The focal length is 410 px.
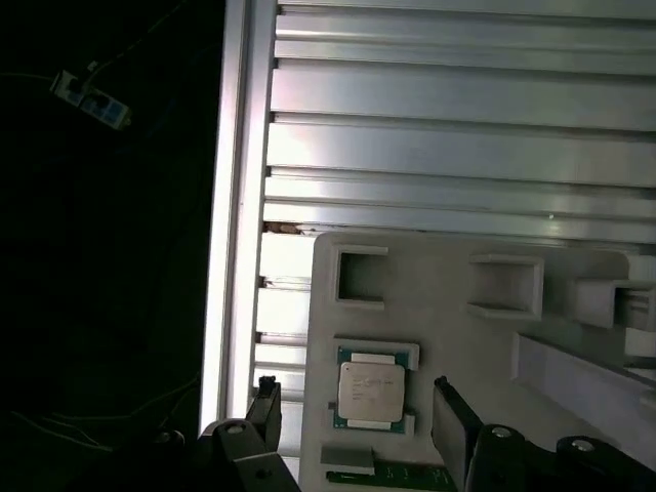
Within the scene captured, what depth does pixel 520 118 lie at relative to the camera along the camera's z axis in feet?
0.94

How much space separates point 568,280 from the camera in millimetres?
278

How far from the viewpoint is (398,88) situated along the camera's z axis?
0.29 m

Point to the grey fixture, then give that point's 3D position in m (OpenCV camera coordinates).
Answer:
(450,339), at (0.086, 0.059, 0.279)

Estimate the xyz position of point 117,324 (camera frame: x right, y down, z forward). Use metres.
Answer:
(-0.582, 0.197, 1.127)

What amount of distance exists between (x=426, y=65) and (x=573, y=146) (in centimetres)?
11.8

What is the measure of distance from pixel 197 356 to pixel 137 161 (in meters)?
0.57

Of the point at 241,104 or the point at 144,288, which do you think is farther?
the point at 144,288

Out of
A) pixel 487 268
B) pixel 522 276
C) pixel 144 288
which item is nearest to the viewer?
pixel 522 276

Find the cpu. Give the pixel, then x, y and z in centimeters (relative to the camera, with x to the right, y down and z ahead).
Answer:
(373, 392), at (3.1, 9.1, 26.6)

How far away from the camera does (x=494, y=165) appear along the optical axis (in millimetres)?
286

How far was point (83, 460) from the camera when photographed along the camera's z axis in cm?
114.0

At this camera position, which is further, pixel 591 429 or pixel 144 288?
pixel 144 288

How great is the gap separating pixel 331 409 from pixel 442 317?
98 mm

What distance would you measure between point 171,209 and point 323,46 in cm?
93.9

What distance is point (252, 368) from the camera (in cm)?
29.2

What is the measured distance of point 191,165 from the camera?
3.711 ft

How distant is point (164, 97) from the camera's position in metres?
1.14

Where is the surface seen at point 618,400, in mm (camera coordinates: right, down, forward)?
(125, 63, 171)
